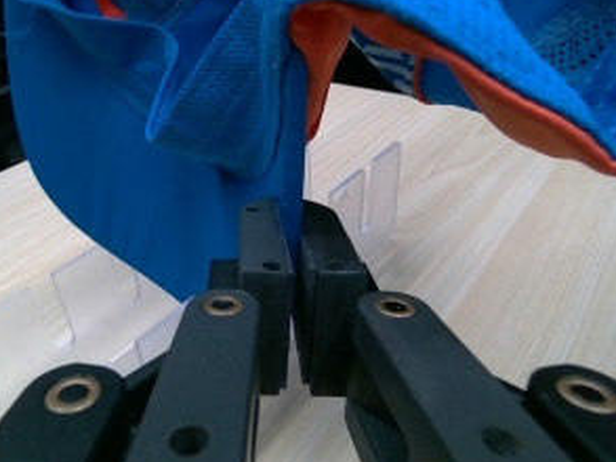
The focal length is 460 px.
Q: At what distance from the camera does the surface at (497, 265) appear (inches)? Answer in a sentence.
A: The surface at (497, 265) is at a depth of 11.0 inches.
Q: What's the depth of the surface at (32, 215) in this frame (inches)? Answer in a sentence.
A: The surface at (32, 215) appears at a camera distance of 13.6 inches.
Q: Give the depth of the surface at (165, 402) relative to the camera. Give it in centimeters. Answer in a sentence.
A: From the lens, the surface at (165, 402) is about 5.3 centimeters away.
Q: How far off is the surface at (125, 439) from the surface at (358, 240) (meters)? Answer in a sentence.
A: The surface at (358, 240) and the surface at (125, 439) are 0.220 meters apart.
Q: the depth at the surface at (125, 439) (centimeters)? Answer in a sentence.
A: The camera sees the surface at (125, 439) at a depth of 5.8 centimeters.
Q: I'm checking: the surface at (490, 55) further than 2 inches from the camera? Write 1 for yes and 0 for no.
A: 1
